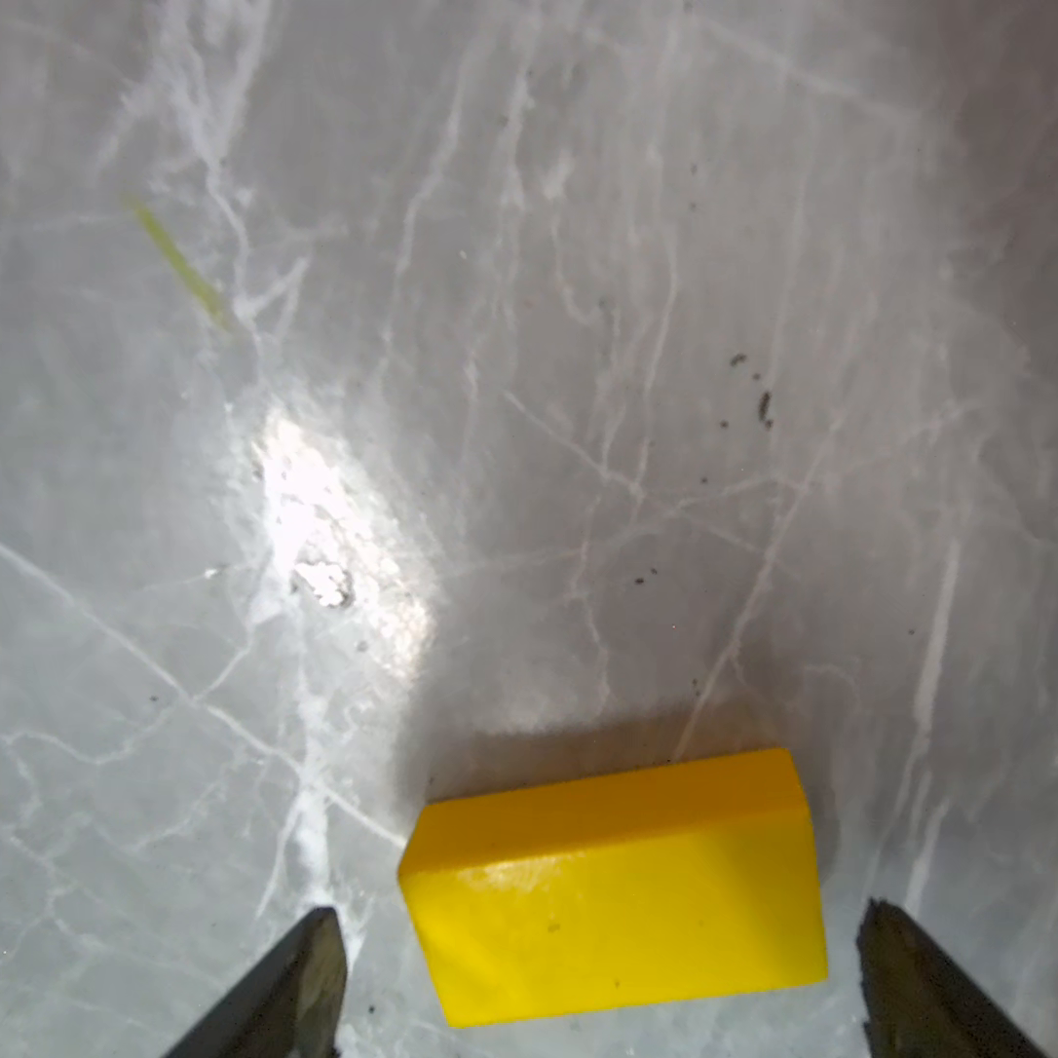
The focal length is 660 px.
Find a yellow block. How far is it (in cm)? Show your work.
Position in the image: (616, 890)
Endpoints: (413, 920), (814, 863)
Apparent size = √((814 - 413)² + (920 - 863)²) = 405 px
Physical size ≈ 5.9 cm
Depth = focal length × physical size / apparent size = 660 × 5.9 / 405 = 9.6 cm
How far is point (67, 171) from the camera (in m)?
0.082
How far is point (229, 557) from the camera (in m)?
0.097
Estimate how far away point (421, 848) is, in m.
0.099
